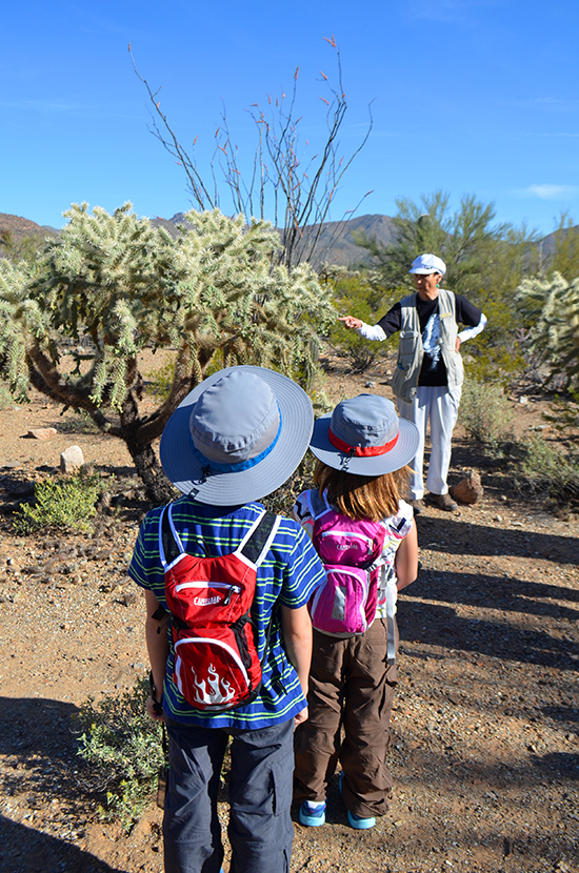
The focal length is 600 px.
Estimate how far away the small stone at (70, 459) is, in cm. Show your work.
Edges: (71, 445), (71, 472)
True size ≈ 25.3 cm
Apparent size = 472 - 445 = 27 px
Distance = focal length × true size / apparent size = 600 × 25.3 / 27 = 562.2 cm
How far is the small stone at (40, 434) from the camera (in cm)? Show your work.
Edges: (28, 434), (56, 432)
True size ≈ 33.1 cm
Apparent size = √((56 - 28)² + (434 - 432)²) = 28 px
Distance = focal length × true size / apparent size = 600 × 33.1 / 28 = 709.3 cm
